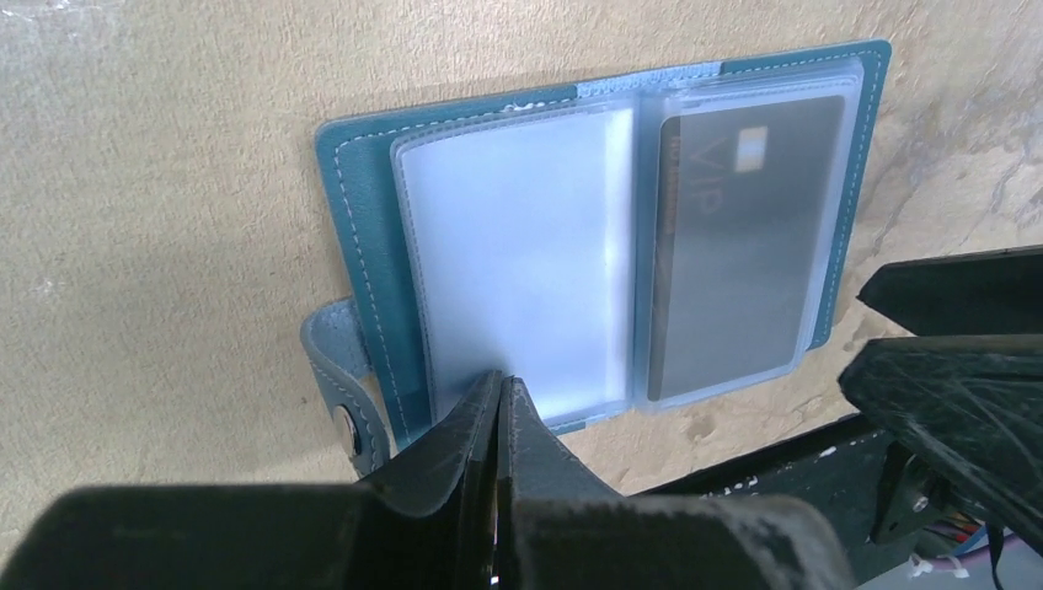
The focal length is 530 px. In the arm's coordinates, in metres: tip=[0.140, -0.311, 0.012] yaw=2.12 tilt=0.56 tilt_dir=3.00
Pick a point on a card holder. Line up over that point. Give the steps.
Card holder: at (595, 226)
Where the gripper would land: (493, 374)
Offset right in the image ≈ 0.024 m
Offset up in the image ≈ 0.045 m
Image right, in the arm's axes = (cos(yaw), sin(yaw)) = (cos(2.12), sin(2.12)) = (-0.522, 0.853)
Image up, in the arm's axes = (-sin(yaw), cos(yaw)) = (-0.853, -0.522)
Move = offset right * image right + offset up * image up = 0.024 * (-0.522, 0.853) + 0.045 * (-0.853, -0.522) = (-0.051, -0.003) m
New position = tip + move = (0.140, -0.311) + (-0.051, -0.003) = (0.089, -0.314) m
Length of the move = sqrt((-0.051)^2 + (-0.003)^2) = 0.051 m
Already lined up (within 0.02 m)? 0.051 >= 0.02, so no
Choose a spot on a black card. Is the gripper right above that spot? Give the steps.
Black card: at (748, 156)
Where the gripper would land: (493, 374)
Offset right in the image ≈ 0.064 m
Offset up in the image ≈ 0.062 m
Image right, in the arm's axes = (cos(yaw), sin(yaw)) = (cos(2.12), sin(2.12)) = (-0.522, 0.853)
Image up, in the arm's axes = (-sin(yaw), cos(yaw)) = (-0.853, -0.522)
Move = offset right * image right + offset up * image up = 0.064 * (-0.522, 0.853) + 0.062 * (-0.853, -0.522) = (-0.086, 0.022) m
New position = tip + move = (0.140, -0.311) + (-0.086, 0.022) = (0.054, -0.289) m
Length of the move = sqrt((-0.086)^2 + 0.022^2) = 0.089 m
Lined up (within 0.02 m)? 0.089 >= 0.02, so no
